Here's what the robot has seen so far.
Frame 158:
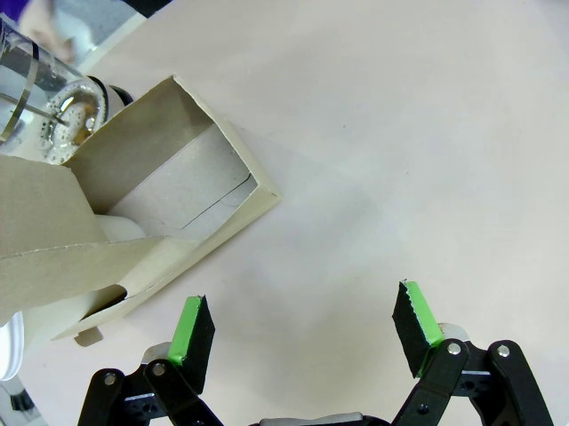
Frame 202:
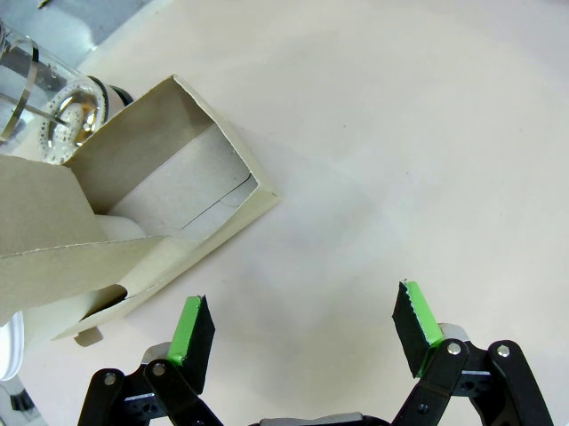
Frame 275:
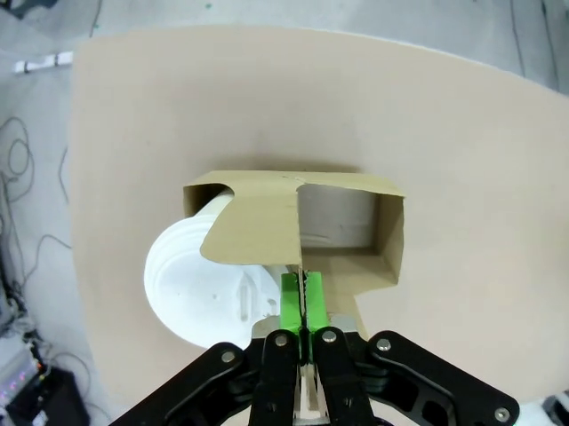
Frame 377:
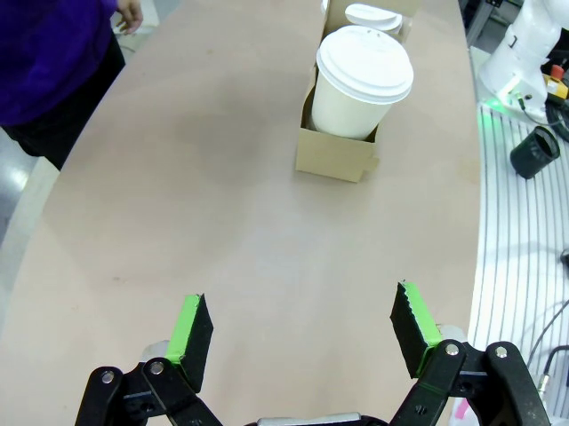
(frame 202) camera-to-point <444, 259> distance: 22.4 centimetres
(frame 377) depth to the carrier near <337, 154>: 35.6 centimetres
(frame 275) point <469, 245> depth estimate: 39.2 centimetres
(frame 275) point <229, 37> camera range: 33.8 centimetres
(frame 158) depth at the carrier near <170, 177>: 25.6 centimetres
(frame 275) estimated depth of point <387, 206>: 34.0 centimetres
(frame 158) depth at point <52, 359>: 26.6 centimetres
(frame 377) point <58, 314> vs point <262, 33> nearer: point <58, 314>
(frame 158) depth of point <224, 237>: 22.4 centimetres
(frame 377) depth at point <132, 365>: 31.9 centimetres
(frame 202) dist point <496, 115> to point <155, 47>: 31.9 centimetres
